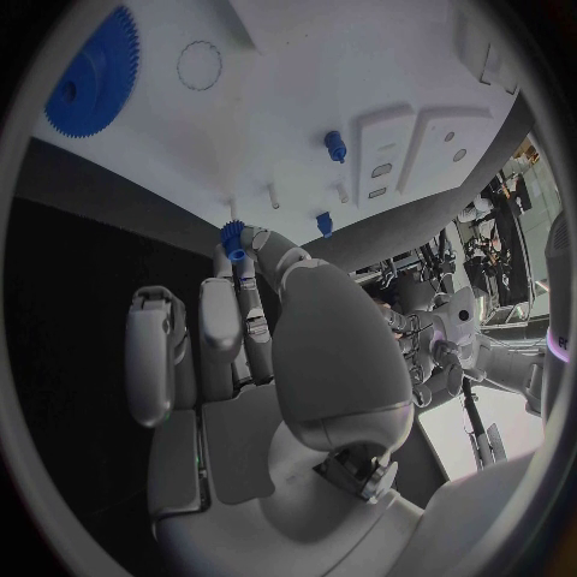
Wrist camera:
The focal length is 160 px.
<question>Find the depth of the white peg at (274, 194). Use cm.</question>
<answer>14.0cm.</answer>
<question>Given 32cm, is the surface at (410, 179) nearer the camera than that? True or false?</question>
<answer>True.</answer>
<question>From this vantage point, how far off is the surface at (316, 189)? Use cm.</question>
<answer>15.7cm.</answer>
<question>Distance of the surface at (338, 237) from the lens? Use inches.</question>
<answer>11.7in.</answer>
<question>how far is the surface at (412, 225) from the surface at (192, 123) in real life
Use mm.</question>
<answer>454mm.</answer>
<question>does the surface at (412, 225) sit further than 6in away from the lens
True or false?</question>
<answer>True.</answer>
